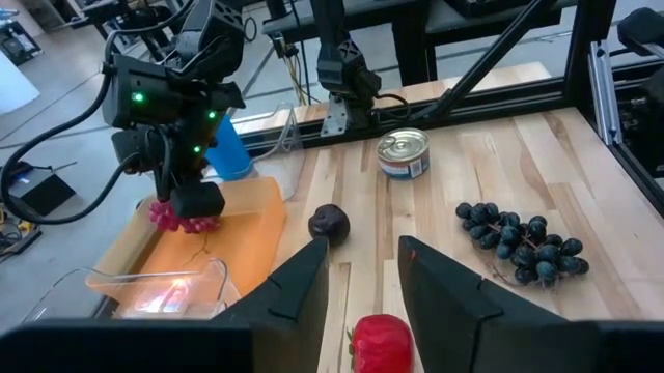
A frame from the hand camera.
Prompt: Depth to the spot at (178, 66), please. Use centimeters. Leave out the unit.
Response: 39

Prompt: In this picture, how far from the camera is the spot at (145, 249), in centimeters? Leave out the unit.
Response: 56

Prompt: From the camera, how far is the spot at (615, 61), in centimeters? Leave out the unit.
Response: 59

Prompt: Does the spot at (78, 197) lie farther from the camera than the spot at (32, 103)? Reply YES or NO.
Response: NO

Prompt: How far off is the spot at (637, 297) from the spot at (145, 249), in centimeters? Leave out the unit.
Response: 66

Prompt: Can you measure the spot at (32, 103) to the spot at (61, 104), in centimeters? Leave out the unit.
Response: 86

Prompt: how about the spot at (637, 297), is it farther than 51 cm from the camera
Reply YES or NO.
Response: NO

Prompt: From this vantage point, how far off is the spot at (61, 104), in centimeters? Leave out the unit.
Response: 456

